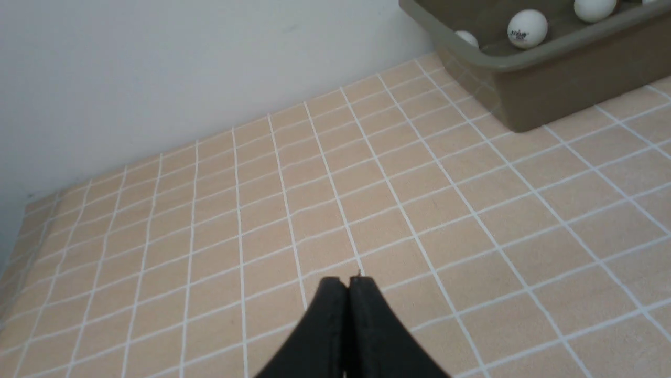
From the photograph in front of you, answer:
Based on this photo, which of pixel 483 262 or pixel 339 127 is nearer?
pixel 483 262

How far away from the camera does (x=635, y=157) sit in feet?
1.152

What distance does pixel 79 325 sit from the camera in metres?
0.394

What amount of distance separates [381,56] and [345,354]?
51.1 centimetres

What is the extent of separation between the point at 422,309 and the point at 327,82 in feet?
1.133

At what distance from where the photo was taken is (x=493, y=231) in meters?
0.339

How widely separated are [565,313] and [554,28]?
0.364m

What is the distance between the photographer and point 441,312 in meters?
0.301

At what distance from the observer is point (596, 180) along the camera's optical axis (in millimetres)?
346

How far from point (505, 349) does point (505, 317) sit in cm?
2.1

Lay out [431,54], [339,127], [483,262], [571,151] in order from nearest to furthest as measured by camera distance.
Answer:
[483,262], [571,151], [339,127], [431,54]

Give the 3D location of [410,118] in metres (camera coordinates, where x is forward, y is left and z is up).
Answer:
(0.483, -0.074, 0.079)

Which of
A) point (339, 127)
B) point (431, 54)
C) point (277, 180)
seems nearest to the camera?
point (277, 180)

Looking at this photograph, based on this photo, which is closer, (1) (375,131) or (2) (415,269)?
(2) (415,269)

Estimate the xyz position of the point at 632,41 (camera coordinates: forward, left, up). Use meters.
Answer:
(0.355, -0.220, 0.115)

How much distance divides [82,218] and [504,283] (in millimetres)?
448

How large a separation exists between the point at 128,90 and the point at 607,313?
1.656 feet

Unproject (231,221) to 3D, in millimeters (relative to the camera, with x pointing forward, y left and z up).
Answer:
(441, 99, -24)

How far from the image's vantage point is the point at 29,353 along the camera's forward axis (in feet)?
1.266

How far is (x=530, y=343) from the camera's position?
26.9 cm

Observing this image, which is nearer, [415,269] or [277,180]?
[415,269]

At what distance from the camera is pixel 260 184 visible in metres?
0.474

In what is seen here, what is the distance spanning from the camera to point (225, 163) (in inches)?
20.67
